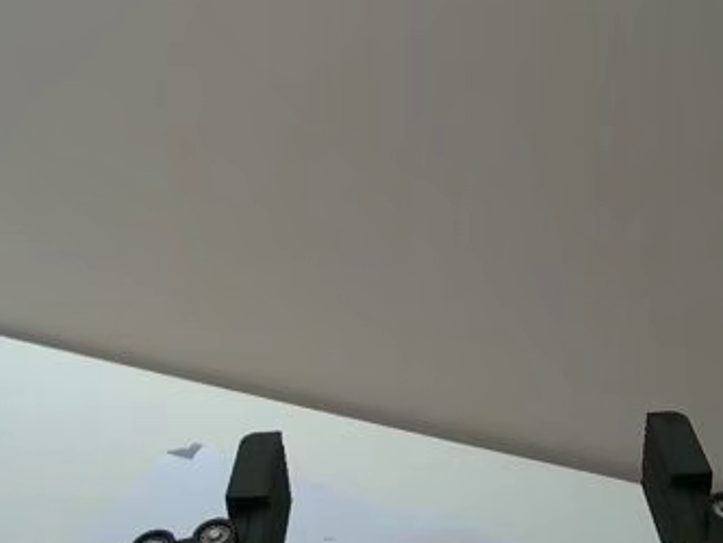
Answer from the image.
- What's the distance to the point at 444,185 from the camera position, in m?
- 0.436 m
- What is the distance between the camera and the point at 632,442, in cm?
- 45.1 cm
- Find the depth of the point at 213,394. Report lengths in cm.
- 54.6 cm
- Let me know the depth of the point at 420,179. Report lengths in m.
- 0.440 m
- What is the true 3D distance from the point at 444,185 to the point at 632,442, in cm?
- 17.1 cm
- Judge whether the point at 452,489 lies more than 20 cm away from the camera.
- Yep
